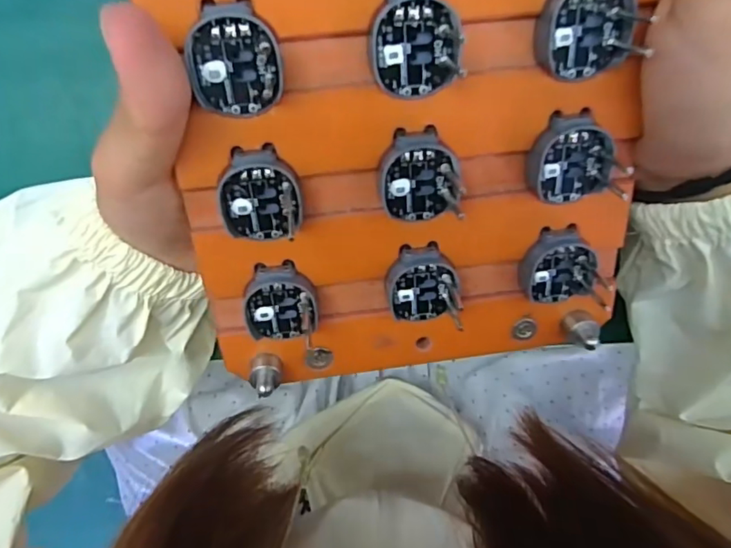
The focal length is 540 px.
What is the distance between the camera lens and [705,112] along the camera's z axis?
0.500ft

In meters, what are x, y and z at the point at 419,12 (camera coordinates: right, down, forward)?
(0.015, -0.073, 0.149)

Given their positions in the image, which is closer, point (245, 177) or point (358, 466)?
point (245, 177)

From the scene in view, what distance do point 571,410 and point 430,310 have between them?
0.321m

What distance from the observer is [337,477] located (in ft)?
1.260

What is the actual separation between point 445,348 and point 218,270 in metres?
0.090

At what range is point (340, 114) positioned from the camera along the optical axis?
162mm

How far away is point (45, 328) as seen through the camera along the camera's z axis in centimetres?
20.8

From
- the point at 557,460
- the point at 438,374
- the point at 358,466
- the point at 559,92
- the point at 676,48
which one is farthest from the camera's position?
the point at 438,374

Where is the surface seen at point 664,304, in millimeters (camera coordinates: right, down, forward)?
(130, 13, 234)

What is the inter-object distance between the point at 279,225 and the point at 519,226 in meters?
0.083

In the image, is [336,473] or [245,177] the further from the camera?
[336,473]

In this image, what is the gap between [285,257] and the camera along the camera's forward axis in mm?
184

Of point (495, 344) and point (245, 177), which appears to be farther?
point (495, 344)

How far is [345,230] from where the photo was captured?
0.600 ft

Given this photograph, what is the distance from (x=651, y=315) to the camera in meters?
0.239

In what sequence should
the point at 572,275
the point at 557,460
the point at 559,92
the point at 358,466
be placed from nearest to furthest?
1. the point at 559,92
2. the point at 572,275
3. the point at 557,460
4. the point at 358,466

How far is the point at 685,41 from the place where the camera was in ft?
0.470

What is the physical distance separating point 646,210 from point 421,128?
0.093 metres

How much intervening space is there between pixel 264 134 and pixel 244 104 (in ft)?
0.036

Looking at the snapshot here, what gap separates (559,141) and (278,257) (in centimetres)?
10.0

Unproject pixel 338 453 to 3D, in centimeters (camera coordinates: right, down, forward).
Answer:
(-2.0, 13.2, 39.6)

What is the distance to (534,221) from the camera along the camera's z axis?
18.8 centimetres
